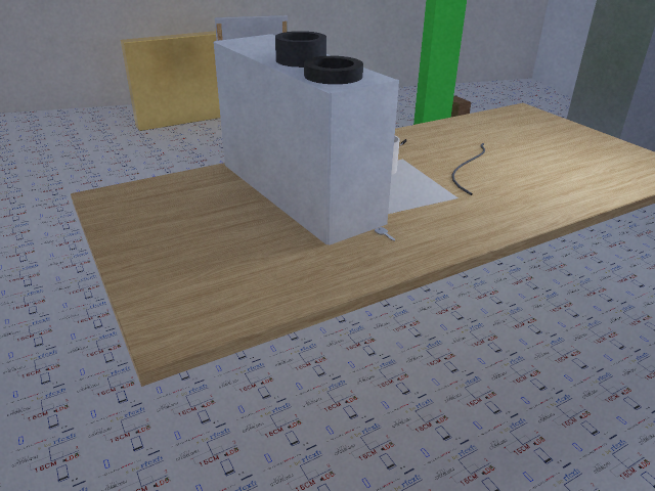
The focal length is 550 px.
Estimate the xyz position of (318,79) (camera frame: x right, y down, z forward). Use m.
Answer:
(-0.016, -0.302, 1.002)

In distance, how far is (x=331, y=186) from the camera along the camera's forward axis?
1.05 meters

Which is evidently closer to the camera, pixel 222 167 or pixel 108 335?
pixel 222 167

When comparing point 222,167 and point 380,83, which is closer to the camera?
point 380,83

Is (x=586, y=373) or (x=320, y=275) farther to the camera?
(x=586, y=373)

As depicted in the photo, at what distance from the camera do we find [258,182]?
1301 mm

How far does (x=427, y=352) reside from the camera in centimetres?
206.8

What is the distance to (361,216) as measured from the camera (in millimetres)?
1136

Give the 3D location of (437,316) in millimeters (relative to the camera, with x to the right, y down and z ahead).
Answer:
(448, 290, 2246)

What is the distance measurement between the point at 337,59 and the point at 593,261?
202.0 cm

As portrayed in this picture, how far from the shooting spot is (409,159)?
4.899ft

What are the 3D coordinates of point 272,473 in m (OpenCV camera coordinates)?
(-0.161, 0.672, 1.627)

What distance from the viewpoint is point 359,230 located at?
1152mm

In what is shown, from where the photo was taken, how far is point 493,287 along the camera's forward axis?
7.928ft

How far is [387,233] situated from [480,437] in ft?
3.07

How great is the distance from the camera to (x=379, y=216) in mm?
1167

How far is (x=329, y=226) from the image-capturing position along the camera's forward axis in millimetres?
1096

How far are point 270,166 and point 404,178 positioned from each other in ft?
1.18

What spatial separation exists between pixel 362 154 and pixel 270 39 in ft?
1.47

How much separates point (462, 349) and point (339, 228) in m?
1.17

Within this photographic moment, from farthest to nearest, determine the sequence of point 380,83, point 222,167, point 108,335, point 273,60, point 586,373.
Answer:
point 108,335 → point 586,373 → point 222,167 → point 273,60 → point 380,83

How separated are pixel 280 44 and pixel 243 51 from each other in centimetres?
14.6

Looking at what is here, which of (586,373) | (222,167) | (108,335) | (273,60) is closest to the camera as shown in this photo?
(273,60)
